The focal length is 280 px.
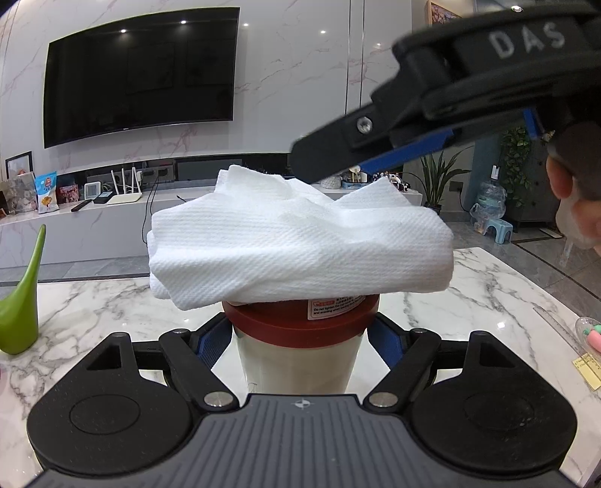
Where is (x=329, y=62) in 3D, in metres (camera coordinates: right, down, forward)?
(0.163, -1.115, 1.379)

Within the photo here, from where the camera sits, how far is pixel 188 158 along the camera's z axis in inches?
56.23

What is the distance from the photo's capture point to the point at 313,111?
1.492 m

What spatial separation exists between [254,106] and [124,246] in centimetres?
103.2

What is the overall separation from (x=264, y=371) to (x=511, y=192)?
268.0 cm

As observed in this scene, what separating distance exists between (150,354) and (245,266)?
0.046m

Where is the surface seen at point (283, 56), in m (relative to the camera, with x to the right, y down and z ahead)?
(-0.109, -1.098, 1.304)

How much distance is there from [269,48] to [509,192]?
221.8 cm

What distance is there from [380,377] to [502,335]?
22.6 cm

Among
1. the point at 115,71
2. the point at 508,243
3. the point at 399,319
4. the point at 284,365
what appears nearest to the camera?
the point at 284,365

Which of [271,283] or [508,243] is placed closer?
[271,283]

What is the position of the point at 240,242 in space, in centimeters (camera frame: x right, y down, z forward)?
(-2.1, -0.3, 9.6)

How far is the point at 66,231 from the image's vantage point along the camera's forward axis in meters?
1.106

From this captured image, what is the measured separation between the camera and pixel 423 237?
9.4 cm

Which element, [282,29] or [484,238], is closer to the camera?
[282,29]

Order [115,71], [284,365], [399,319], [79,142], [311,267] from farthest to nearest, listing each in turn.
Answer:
[79,142]
[115,71]
[399,319]
[284,365]
[311,267]

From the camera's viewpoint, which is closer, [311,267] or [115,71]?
[311,267]

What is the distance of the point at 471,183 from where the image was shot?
78.45 inches

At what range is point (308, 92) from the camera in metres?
1.437

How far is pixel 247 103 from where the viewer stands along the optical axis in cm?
137.5

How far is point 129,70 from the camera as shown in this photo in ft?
3.368

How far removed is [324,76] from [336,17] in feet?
1.425

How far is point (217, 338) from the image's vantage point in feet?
0.356
